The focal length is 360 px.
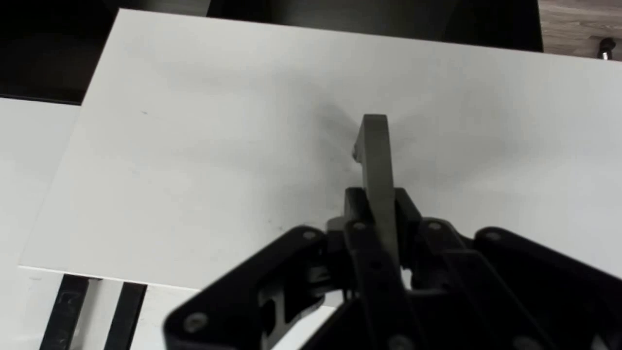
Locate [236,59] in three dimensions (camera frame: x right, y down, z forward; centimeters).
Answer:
(-4.8, -7.4, 22.5)

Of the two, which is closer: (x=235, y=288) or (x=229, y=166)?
(x=235, y=288)

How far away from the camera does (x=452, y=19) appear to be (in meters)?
0.634

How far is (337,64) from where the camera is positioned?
0.225 m

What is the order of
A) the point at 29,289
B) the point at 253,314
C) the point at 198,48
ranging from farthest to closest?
the point at 29,289 → the point at 198,48 → the point at 253,314

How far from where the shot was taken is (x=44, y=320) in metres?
0.312

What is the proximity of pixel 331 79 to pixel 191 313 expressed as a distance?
0.170 metres

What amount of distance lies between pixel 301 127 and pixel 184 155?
0.068m

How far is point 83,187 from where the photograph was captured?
7.70 inches

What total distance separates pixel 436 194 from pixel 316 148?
7.2 cm

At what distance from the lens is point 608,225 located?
193 mm

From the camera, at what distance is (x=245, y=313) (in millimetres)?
87

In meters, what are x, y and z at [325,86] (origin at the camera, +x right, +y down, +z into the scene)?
(0.008, -0.056, 0.220)

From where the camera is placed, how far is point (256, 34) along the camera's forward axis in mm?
232

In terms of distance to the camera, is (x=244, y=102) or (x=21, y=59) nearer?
(x=244, y=102)

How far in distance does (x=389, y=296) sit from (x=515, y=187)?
0.150 m

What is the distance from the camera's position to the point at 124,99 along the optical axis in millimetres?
215

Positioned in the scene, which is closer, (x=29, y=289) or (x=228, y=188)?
(x=228, y=188)

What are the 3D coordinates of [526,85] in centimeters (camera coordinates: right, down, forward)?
(13.3, -5.7, 22.2)

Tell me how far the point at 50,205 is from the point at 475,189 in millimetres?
231

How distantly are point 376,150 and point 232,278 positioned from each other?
0.097 meters

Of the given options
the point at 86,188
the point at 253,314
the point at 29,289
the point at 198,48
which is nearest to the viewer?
the point at 253,314

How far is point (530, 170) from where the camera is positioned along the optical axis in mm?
203
